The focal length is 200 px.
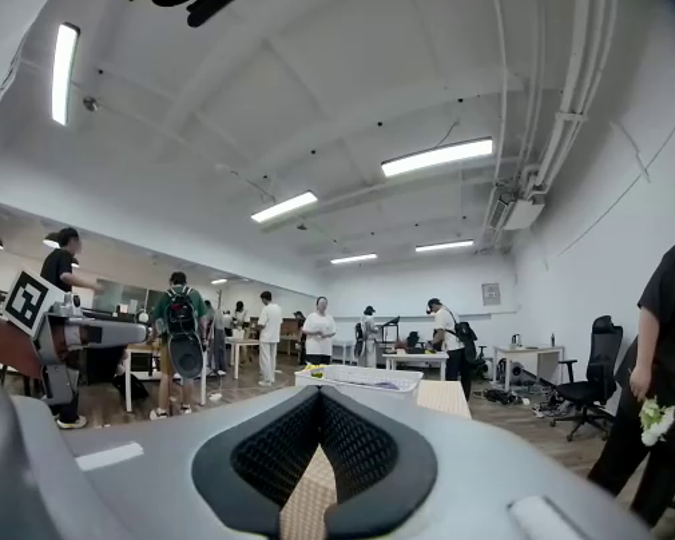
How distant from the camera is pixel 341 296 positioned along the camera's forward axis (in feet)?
20.912

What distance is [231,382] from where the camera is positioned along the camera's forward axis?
294.2 cm

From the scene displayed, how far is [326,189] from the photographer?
364.5 cm

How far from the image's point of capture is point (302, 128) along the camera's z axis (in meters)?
2.455

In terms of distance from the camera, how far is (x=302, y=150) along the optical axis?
2801mm

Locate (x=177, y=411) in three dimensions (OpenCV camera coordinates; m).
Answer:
(-1.813, 1.603, 1.586)

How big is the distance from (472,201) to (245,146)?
4.066 m

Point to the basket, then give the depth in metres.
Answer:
(360, 376), 0.717 metres

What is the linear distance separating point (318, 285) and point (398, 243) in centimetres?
281.4

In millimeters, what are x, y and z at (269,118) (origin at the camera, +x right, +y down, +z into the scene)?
(-865, -2033, 2261)

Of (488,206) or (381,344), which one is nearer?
(488,206)

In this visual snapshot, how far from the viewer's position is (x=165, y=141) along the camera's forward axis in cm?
221.9

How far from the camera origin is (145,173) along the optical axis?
2671 mm

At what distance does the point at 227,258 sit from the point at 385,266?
13.801 ft

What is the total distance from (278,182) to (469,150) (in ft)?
9.796

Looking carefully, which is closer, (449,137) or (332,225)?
(449,137)

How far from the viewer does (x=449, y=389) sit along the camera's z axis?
3.411ft

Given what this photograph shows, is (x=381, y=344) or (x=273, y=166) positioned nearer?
(x=273, y=166)
